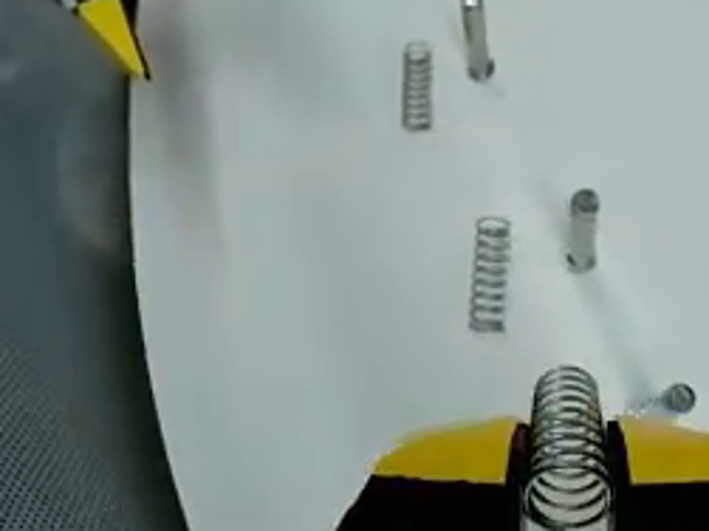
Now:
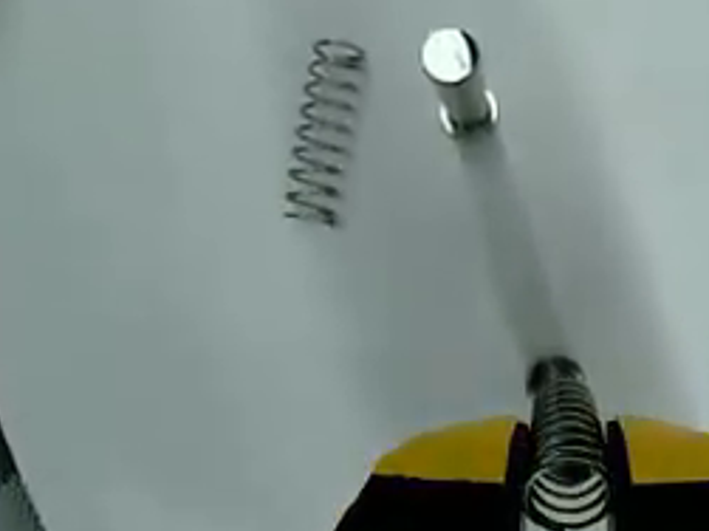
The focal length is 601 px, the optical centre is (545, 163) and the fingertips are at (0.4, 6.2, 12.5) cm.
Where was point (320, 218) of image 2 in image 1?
[494, 328]
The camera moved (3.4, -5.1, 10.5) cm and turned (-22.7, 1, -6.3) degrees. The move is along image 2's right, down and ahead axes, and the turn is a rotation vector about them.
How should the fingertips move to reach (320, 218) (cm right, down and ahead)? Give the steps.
Same point in image 1: (494, 328)
Lens distortion: small
Without the rotation = (494, 328) rotated by (22.7, -1, 6.3) degrees = (480, 79)
Disparity in x = 480 - 320 = 160 px
Pixels from centre = 480 - 545 = -65 px
Depth = (focal length · move right - pixels from centre · move ahead) / disparity = (601 · 3.4 - (-65) · 10.5) / 160 = (2043.4 - (-682.5)) / 160 = 2725.9 / 160 = 17.0 cm
Right of the camera ≈ -6.7 cm
Down from the camera ≈ 1.6 cm
Offset = (right, down, depth) - fingertips = (-6.7, 1.6, 17.0) - (0.4, 6.2, 12.5) = (-7.1, -4.6, 4.5) cm
Between the fingers? no
